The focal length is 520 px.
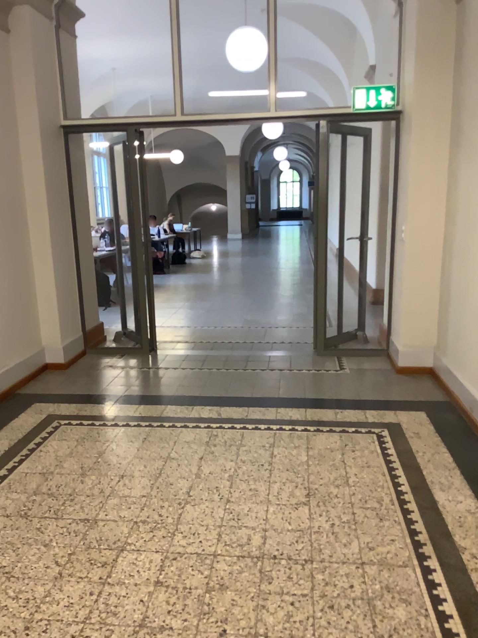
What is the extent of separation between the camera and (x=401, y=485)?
2.67 metres

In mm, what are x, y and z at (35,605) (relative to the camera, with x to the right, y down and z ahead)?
(-752, 1086, 1938)

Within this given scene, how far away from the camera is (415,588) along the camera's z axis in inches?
77.6

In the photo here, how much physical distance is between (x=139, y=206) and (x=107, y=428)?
2.33 metres

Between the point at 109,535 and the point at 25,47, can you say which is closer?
the point at 109,535

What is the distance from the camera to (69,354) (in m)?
4.86

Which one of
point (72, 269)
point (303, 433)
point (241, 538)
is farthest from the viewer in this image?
point (72, 269)

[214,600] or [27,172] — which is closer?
[214,600]

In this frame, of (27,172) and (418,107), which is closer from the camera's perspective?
(418,107)

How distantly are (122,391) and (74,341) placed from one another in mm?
1119

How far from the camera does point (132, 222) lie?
5.00 metres

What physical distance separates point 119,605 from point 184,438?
1386 mm

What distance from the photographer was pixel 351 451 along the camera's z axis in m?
3.05

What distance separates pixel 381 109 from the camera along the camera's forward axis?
4480 mm

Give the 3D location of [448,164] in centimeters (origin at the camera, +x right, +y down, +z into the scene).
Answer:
(160, -112, 398)

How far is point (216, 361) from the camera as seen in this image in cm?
474

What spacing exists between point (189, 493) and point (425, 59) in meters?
3.49

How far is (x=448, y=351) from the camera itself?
158 inches

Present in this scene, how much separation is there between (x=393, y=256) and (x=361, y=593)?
3016mm

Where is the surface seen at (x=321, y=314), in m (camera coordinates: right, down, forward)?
(0.79, 0.02, 4.95)

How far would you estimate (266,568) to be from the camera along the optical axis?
2102mm

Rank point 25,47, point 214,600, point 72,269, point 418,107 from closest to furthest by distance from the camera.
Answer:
point 214,600, point 418,107, point 25,47, point 72,269

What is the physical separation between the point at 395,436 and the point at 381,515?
87cm
